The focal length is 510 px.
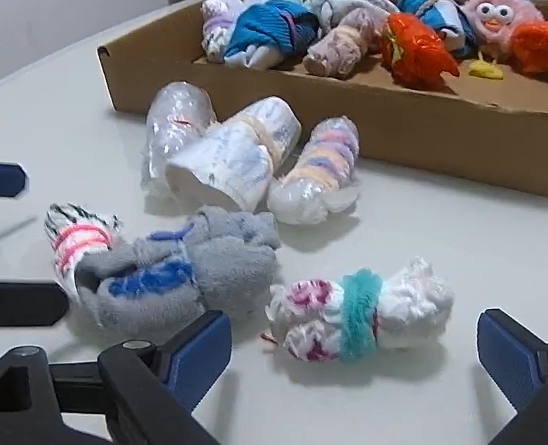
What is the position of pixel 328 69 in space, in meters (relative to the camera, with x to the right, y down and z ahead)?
(0.035, -0.105, 0.335)

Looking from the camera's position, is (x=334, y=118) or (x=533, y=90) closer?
(x=334, y=118)

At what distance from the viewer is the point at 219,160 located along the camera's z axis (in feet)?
0.693

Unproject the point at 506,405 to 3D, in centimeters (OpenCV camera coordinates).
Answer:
(7.4, 6.1, 14.5)

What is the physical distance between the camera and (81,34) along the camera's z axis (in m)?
1.372

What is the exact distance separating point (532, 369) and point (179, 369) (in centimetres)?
7.9

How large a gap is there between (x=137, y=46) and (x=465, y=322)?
0.316 m

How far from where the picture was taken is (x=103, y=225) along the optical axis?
8.78 inches

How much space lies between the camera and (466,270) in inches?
7.79

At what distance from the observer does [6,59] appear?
3.977 feet

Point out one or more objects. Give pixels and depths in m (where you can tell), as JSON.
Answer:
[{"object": "teal band", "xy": [357, 310]}, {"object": "pink fluffy toy", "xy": [498, 11], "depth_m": 0.335}, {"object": "grey-and-blue sock ball", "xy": [181, 276], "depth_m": 0.169}, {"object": "open cardboard box", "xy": [364, 121], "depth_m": 0.256}]

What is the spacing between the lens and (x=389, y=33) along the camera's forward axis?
340 mm

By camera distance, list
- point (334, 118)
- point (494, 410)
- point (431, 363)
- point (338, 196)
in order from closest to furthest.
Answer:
point (494, 410), point (431, 363), point (338, 196), point (334, 118)

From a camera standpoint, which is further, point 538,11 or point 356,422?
point 538,11

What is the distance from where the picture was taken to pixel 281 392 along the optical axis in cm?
16.7

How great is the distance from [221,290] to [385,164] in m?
0.136

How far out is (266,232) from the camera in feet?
0.613

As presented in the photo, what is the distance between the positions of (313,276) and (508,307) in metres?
0.080
